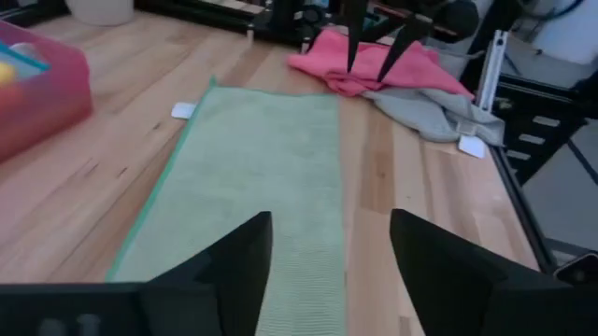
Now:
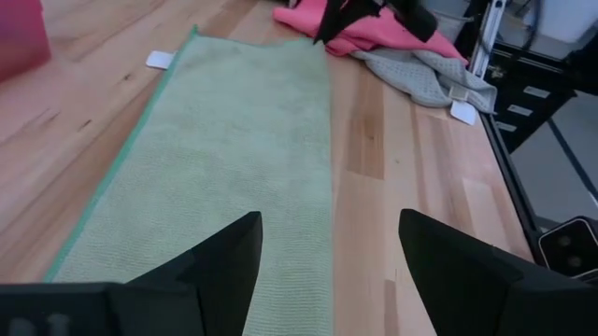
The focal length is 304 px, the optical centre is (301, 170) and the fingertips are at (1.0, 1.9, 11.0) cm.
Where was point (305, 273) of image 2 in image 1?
[320, 317]
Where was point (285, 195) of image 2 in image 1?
[299, 238]
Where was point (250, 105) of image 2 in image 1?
[265, 151]
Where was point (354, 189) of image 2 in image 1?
[367, 227]
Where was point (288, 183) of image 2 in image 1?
[301, 226]
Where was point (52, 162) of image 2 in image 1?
[94, 209]
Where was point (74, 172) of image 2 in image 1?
[111, 217]
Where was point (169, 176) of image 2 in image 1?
[192, 222]
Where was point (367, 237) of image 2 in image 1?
[380, 275]
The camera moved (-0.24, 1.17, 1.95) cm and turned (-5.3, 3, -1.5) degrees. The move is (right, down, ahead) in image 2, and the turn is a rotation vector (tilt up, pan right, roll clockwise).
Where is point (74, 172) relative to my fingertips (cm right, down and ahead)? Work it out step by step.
Same point in image 1: (111, 217)
Lens distortion: small
Corrected for the turn = (111, 217) rotated by (5.3, -3, 1.5) degrees = (89, 184)
Disparity in x = 89 - 74 = 15 px
Pixels from centre = 89 - 301 = -212 px
Depth = (focal length × move right - pixels from centre × move ahead) / disparity = (304 × (-0.24) - (-212) × 1.95) / 15 = (-72.96 - (-413.4)) / 15 = 340.44 / 15 = 22.7 cm
Right of the camera ≈ -17.2 cm
Down from the camera ≈ 0.1 cm
From the fingertips = (right, down, depth) - fingertips = (-17.2, 0.1, 22.7) - (1.0, 1.9, 11.0) = (-18.2, -1.8, 11.7) cm
Between the fingers? no
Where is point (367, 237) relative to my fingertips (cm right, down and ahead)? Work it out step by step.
Same point in image 1: (380, 275)
Lens distortion: small
Corrected for the turn = (380, 275) rotated by (5.3, -3, 1.5) degrees = (359, 245)
Disparity in x = 359 - 367 = -8 px, too small to triangulate
Depth ≈ 24.8 cm
Right of the camera = (x - centre x) × depth / focal length = (367 - 301) × 24.8 / 304 = 5.4 cm
Down from the camera = (y - centre y) × depth / focal length = (237 - 170) × 24.8 / 304 = 5.5 cm
From the fingertips = (right, down, depth) - fingertips = (5.4, 5.5, 24.8) - (1.0, 1.9, 11.0) = (4.4, 3.6, 13.8) cm
Between the fingers? no
